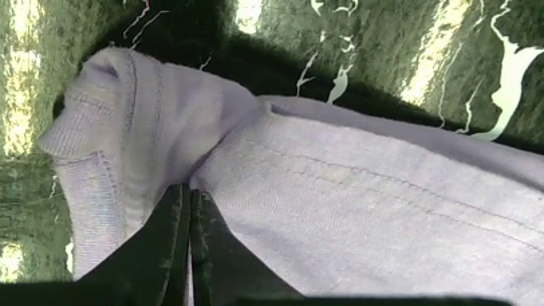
Is the gap between the fingertips and the lavender cloth at column 353, row 203 smaller than 3.1 cm? (Y/N)
Answer:
N
